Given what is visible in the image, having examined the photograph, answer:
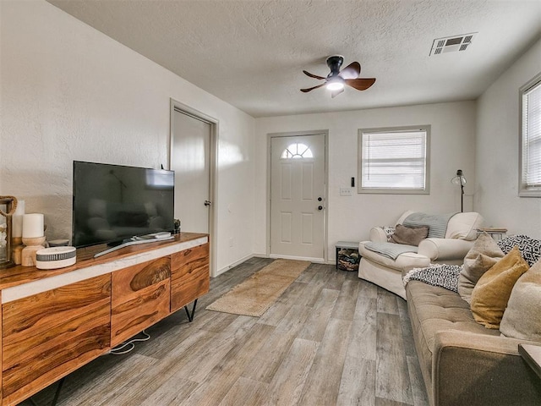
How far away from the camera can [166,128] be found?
10.4 ft

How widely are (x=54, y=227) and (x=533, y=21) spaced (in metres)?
3.80

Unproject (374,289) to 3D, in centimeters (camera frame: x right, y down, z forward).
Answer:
(125, 105, 361)

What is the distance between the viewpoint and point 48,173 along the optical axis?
2.06 m

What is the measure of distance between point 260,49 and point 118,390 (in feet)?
9.11

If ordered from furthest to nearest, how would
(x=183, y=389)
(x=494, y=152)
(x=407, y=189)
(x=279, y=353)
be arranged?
(x=407, y=189)
(x=494, y=152)
(x=279, y=353)
(x=183, y=389)

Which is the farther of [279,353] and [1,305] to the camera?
[279,353]

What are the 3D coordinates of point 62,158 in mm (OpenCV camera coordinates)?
(-1497, -320, 2154)

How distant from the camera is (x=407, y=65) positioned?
9.95 feet

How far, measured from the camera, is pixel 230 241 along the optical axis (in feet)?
14.9

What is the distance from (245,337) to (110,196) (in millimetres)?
1486

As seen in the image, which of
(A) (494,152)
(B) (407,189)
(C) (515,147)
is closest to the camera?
(C) (515,147)

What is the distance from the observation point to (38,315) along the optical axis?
56.6 inches

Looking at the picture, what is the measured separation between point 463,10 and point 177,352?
3187 mm

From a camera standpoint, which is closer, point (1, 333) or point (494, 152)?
point (1, 333)

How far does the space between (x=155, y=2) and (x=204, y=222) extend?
2581 mm

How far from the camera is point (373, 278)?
3783 mm

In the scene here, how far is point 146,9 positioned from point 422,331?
2.75 m

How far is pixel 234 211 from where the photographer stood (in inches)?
185

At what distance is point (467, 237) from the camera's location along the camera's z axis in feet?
11.0

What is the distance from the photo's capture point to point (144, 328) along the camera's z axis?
82.4 inches

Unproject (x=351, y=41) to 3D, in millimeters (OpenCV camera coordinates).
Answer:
(683, -1370, 2527)

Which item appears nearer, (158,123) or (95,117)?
(95,117)
